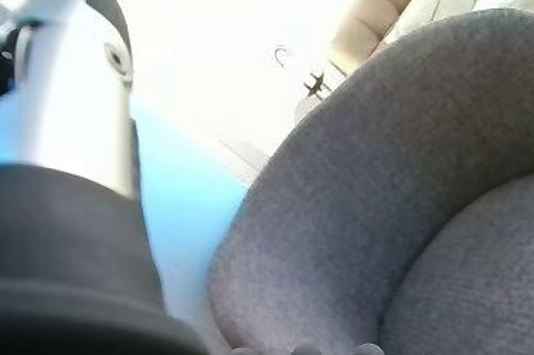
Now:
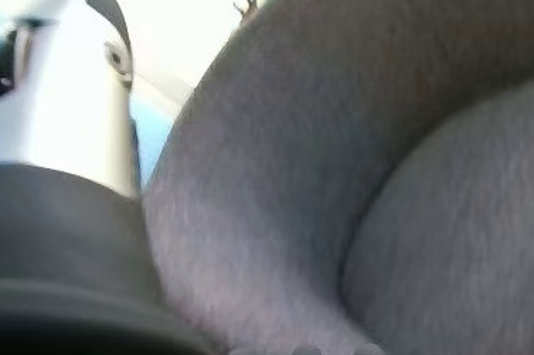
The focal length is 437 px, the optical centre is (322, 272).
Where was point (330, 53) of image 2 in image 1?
[383, 136]
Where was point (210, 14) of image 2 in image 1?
[286, 90]
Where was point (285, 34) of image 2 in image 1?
[346, 121]
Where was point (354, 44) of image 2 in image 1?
[404, 130]
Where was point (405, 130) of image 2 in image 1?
[446, 201]
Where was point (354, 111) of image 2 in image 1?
[401, 183]
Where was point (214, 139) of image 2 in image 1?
[281, 202]
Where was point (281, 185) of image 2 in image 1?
[333, 243]
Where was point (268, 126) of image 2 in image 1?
[326, 193]
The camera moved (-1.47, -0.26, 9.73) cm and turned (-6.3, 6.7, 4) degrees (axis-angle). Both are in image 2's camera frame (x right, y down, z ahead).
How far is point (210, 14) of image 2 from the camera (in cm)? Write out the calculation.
Same point in image 1: (286, 90)
Lens distortion: too large to triangulate
Depth by eye ≈ 153.9 cm
